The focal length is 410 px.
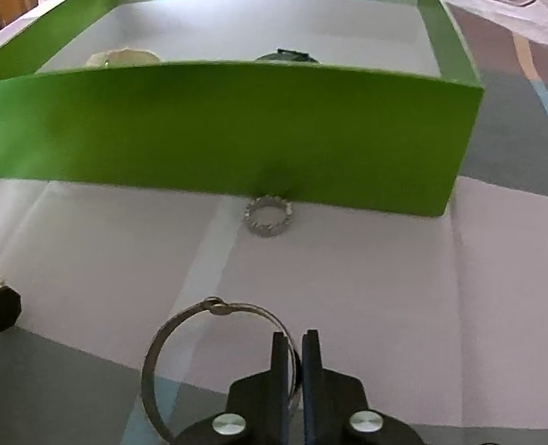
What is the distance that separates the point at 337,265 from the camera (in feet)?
0.565

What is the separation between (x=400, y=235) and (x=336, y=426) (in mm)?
119

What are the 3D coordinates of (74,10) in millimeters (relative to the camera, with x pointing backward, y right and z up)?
(-271, -165, 175)

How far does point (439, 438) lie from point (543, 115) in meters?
0.253

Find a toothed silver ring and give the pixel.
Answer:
[269, 215]

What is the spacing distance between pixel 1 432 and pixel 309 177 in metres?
0.179

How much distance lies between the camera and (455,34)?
169 mm

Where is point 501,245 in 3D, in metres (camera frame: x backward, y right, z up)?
(-0.174, 0.110, -0.010)

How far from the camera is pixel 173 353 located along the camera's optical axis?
0.149 m

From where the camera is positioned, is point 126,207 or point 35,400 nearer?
point 35,400

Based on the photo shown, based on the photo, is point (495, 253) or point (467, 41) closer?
point (495, 253)

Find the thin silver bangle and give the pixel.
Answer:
(198,360)

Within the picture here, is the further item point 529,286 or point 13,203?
point 13,203

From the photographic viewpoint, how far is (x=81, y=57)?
0.296m

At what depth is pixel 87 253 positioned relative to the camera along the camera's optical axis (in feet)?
0.602

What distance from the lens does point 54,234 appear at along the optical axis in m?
0.193

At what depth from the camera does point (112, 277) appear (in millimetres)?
174

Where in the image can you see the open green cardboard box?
(231, 136)

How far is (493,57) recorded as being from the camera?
12.16 inches

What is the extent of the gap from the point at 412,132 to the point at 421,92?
1.9 cm
